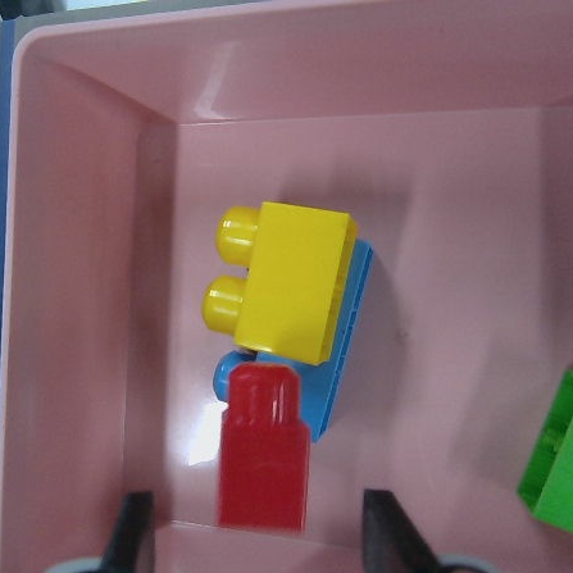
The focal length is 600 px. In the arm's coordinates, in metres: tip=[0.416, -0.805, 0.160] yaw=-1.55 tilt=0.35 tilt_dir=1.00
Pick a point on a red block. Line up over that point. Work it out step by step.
Red block: at (265, 436)
Spot straight below the gripper: (289, 482)
Offset right in the image ≈ -0.008 m
Offset up in the image ≈ 0.015 m
Image right, in the arm's axes = (cos(yaw), sin(yaw)) = (cos(-1.55), sin(-1.55)) = (0.021, -1.000)
Image up, in the arm's axes = (-sin(yaw), cos(yaw)) = (1.000, 0.021)
Move = offset right · image right + offset up · image up = -0.008 · (0.021, -1.000) + 0.015 · (1.000, 0.021) = (0.015, 0.008) m
New position = tip + move = (0.416, -0.805) + (0.015, 0.008) = (0.431, -0.797) m
Length of the move = √(0.015² + 0.008²) = 0.017 m
Lined up to begin with (within 0.02 m)? 0.017 < 0.02, so yes
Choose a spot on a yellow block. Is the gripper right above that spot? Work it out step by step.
Yellow block: at (280, 310)
Spot straight below the gripper: (289, 482)
Offset right in the image ≈ -0.008 m
Offset up in the image ≈ 0.062 m
Image right, in the arm's axes = (cos(yaw), sin(yaw)) = (cos(-1.55), sin(-1.55)) = (0.021, -1.000)
Image up, in the arm's axes = (-sin(yaw), cos(yaw)) = (1.000, 0.021)
Move = offset right · image right + offset up · image up = -0.008 · (0.021, -1.000) + 0.062 · (1.000, 0.021) = (0.062, 0.009) m
New position = tip + move = (0.416, -0.805) + (0.062, 0.009) = (0.478, -0.796) m
Length of the move = √(0.062² + 0.009²) = 0.063 m
Lined up (within 0.02 m)? 0.063 ≥ 0.02, so no
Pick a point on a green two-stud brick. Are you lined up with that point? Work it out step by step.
Green two-stud brick: at (571, 483)
Spot straight below the gripper: (289, 482)
Offset right in the image ≈ 0.105 m
Offset up in the image ≈ -0.011 m
Image right, in the arm's axes = (cos(yaw), sin(yaw)) = (cos(-1.55), sin(-1.55)) = (0.021, -1.000)
Image up, in the arm's axes = (-sin(yaw), cos(yaw)) = (1.000, 0.021)
Move = offset right · image right + offset up · image up = 0.105 · (0.021, -1.000) + (-0.011) · (1.000, 0.021) = (-0.009, -0.105) m
New position = tip + move = (0.416, -0.805) + (-0.009, -0.105) = (0.407, -0.910) m
Length of the move = √((-0.009)² + (-0.105)²) = 0.105 m
Lined up (within 0.02 m)? 0.105 ≥ 0.02, so no
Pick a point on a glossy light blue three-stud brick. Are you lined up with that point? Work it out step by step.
Glossy light blue three-stud brick: at (319, 378)
Spot straight below the gripper: (289, 482)
Offset right in the image ≈ 0.005 m
Offset up in the image ≈ 0.033 m
Image right, in the arm's axes = (cos(yaw), sin(yaw)) = (cos(-1.55), sin(-1.55)) = (0.021, -1.000)
Image up, in the arm's axes = (-sin(yaw), cos(yaw)) = (1.000, 0.021)
Move = offset right · image right + offset up · image up = 0.005 · (0.021, -1.000) + 0.033 · (1.000, 0.021) = (0.033, -0.004) m
New position = tip + move = (0.416, -0.805) + (0.033, -0.004) = (0.449, -0.809) m
Length of the move = √(0.033² + (-0.004)²) = 0.033 m
Lined up (within 0.02 m)? 0.033 ≥ 0.02, so no
